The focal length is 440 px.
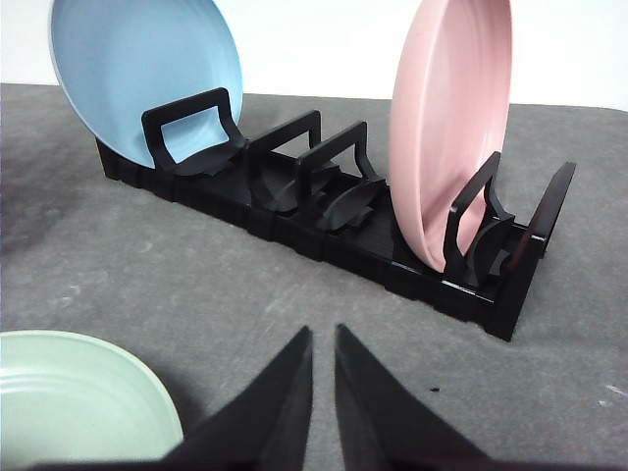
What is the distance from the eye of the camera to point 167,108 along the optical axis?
0.403 m

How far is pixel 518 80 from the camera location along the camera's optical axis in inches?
25.89

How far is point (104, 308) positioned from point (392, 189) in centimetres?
20.3

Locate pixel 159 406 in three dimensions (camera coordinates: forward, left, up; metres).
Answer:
(0.213, 0.078, -0.082)

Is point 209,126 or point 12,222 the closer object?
point 12,222

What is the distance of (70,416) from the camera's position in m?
0.224

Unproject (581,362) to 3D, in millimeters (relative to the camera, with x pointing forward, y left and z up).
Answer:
(270, -156, -78)

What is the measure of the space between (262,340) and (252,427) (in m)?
0.205

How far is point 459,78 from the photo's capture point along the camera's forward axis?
0.330 m

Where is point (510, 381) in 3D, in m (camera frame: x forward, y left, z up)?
(0.257, -0.108, -0.085)

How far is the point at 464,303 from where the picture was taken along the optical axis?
0.946ft

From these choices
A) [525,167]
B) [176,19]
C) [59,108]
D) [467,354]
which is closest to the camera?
[467,354]

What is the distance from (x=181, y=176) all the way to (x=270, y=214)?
0.113m

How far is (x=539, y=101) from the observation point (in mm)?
671

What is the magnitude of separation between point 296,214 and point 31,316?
195 mm

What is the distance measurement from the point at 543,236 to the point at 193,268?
0.236 meters

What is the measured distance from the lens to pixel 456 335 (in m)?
0.285

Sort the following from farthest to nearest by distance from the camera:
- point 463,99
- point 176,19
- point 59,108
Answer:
point 59,108, point 176,19, point 463,99

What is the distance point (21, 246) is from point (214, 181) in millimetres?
166

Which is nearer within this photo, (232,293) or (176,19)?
(232,293)

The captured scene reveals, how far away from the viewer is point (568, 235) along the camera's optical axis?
0.386 metres

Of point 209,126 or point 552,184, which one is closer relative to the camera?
point 552,184

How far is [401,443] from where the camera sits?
7.1cm
